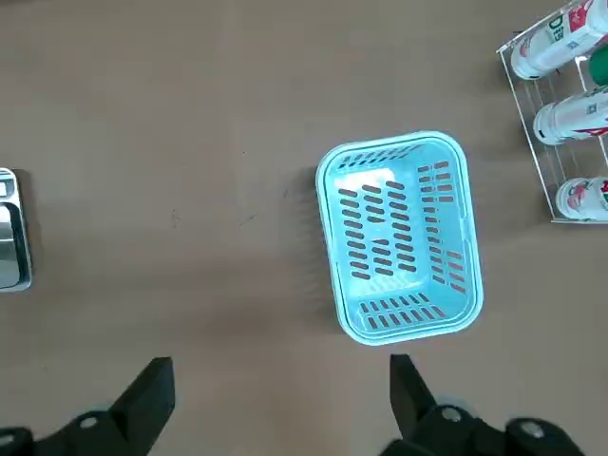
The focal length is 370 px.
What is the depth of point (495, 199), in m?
0.644
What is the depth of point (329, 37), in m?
0.615
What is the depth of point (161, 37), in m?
0.608
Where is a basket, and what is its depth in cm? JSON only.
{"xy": [398, 237], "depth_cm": 63.9}
